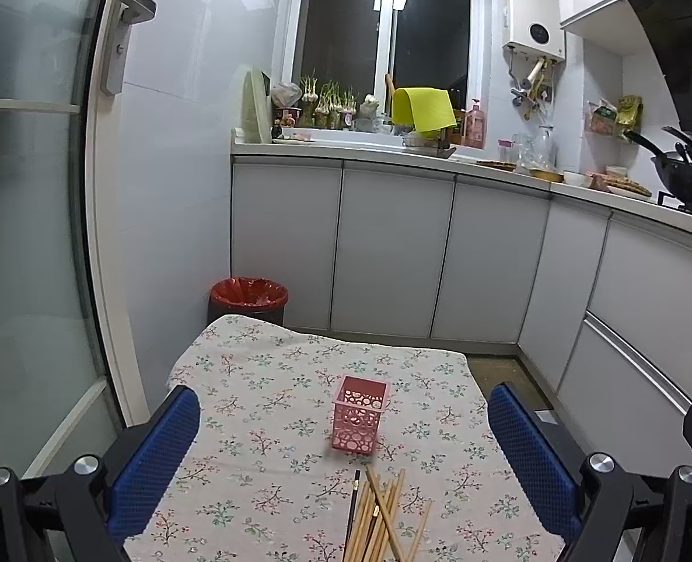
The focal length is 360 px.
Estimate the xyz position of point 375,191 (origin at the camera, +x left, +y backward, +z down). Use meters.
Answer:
(-0.101, -1.208, -0.306)

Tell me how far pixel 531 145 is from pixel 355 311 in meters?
1.167

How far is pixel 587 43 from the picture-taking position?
1.146m

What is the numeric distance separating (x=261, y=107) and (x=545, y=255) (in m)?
1.228

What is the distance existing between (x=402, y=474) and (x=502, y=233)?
3.362 ft

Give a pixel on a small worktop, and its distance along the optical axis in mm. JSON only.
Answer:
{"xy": [257, 428], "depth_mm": 541}

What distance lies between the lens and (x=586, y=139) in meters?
1.298

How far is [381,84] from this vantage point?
1.667 metres

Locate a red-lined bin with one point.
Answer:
(248, 298)

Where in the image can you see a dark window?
(385, 14)

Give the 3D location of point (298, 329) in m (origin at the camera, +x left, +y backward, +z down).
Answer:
(0.185, -1.384, 0.188)

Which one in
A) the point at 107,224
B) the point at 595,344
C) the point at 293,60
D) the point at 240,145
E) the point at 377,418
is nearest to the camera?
the point at 107,224

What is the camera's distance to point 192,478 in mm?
420

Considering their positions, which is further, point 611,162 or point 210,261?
point 611,162

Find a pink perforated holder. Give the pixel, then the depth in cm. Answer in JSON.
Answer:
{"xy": [359, 416], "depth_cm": 49.1}

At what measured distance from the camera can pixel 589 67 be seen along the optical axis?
1.189 metres

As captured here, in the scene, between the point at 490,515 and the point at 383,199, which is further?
the point at 383,199

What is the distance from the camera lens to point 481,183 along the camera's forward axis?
1.186 meters

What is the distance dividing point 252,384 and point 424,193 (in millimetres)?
873

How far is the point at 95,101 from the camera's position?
30.8cm

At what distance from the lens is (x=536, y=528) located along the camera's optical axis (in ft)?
1.171
